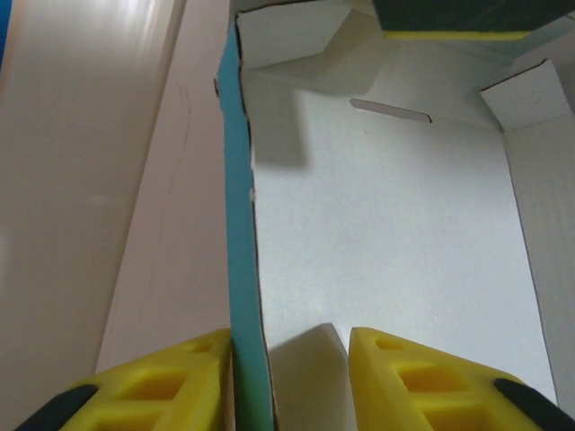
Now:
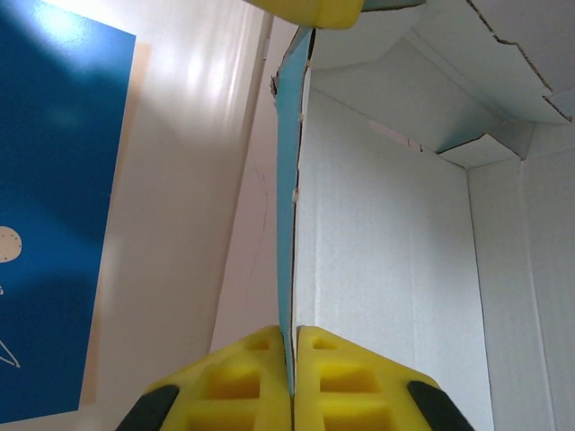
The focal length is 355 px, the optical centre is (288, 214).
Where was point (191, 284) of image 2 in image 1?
[99, 208]
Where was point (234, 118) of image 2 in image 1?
[156, 28]
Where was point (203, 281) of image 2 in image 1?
[113, 206]
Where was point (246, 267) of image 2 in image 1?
[163, 188]
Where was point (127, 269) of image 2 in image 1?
[19, 184]
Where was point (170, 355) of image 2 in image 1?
[71, 283]
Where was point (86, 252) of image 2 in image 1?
out of view
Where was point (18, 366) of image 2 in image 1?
out of view
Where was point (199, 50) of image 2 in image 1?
out of view
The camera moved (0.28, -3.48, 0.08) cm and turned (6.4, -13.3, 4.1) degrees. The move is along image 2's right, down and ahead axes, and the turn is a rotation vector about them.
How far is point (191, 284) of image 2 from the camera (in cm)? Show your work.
In image 1: (99, 208)
Lens distortion: small
Without the rotation = (99, 208) rotated by (-6.4, 13.3, -4.1) degrees = (195, 256)
Shift in y = 256 - 284 = -28 px
Pixels from centre = 256 - 214 = 42 px
Depth = (focal length · move down - pixels from centre · move ahead) / shift = (355 · (-3.48) - 42 · 0.08) / (-28) = (-1235.4 - 3.36) / (-28) = -1238.76 / (-28) = 44.2 cm
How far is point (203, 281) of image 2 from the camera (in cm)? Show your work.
In image 1: (113, 206)
Lens distortion: small
Without the rotation = (113, 206) rotated by (-6.4, 13.3, -4.1) degrees = (207, 254)
Shift in y = 254 - 281 = -27 px
Pixels from centre = 254 - 214 = 40 px
Depth = (focal length · move down - pixels from centre · move ahead) / shift = (355 · (-3.48) - 40 · 0.08) / (-27) = (-1235.4 - 3.2) / (-27) = -1238.6 / (-27) = 45.9 cm
